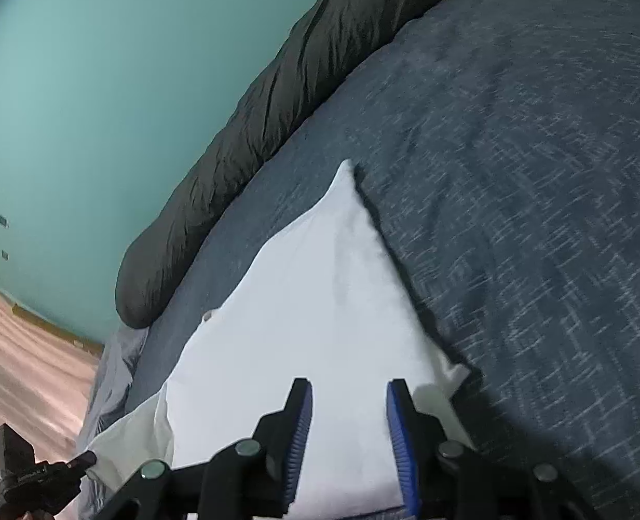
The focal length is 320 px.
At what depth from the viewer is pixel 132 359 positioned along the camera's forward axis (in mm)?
1154

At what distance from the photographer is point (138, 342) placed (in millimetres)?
1212

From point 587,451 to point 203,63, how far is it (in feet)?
4.009

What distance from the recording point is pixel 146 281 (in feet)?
3.425

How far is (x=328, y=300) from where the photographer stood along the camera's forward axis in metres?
0.229

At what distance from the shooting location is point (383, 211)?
0.260 m

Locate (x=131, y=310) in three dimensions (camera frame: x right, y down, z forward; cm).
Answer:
(-75.3, 16.9, 110.9)

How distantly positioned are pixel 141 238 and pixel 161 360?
58.9 cm

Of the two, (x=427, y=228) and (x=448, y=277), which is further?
(x=427, y=228)

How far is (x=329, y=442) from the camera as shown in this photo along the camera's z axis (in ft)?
0.495

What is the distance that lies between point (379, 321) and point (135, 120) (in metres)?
1.237

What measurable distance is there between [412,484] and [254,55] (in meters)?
1.144

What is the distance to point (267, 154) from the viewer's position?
83.0cm

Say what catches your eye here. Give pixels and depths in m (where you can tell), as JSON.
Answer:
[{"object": "teal wall", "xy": [65, 80]}, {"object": "garment", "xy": [298, 314], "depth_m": 0.253}]

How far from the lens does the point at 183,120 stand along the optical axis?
3.313ft

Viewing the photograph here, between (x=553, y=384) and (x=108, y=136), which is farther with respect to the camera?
(x=108, y=136)

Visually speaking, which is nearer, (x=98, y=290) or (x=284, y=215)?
(x=284, y=215)

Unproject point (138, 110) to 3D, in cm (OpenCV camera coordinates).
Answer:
(-67.6, -57.9, 96.5)
